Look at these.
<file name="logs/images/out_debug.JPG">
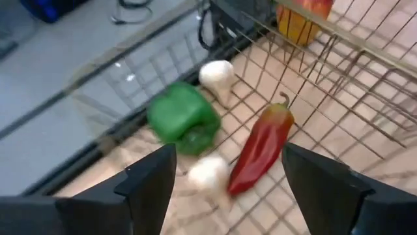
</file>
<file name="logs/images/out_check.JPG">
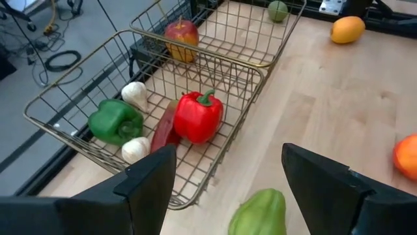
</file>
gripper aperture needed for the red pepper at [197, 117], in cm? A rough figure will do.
8

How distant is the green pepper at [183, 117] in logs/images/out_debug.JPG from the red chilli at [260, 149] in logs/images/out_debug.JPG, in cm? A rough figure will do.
10

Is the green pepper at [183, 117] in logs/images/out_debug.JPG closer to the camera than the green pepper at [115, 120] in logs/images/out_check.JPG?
Yes.

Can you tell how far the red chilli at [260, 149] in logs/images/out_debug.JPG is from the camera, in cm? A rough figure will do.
24

